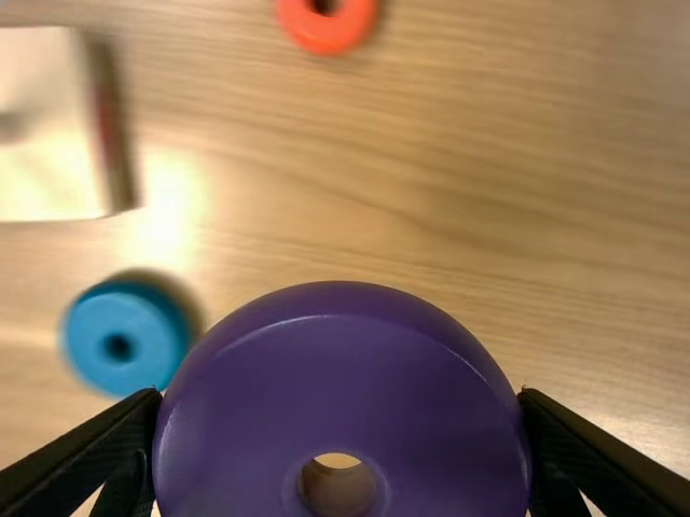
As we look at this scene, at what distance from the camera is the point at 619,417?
0.248m

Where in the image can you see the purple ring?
(342, 376)

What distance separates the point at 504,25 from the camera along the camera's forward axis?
191 mm

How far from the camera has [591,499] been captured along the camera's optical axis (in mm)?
66

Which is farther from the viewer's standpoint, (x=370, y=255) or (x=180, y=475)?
(x=370, y=255)

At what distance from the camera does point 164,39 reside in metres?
0.196

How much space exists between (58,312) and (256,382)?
219mm

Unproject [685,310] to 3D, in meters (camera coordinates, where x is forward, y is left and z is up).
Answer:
(0.228, -0.191, -0.028)

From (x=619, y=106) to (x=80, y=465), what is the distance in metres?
0.246

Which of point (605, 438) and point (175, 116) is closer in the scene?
point (605, 438)

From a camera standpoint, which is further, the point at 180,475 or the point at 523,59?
the point at 523,59

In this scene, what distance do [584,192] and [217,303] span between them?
0.665ft

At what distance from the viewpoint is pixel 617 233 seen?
21.7cm

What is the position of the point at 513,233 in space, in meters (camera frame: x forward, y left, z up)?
(0.218, -0.092, 0.014)

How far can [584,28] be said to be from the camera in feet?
0.626

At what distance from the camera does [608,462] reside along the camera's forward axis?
0.061m

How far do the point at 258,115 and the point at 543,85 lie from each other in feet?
0.453

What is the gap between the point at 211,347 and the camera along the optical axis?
76 millimetres
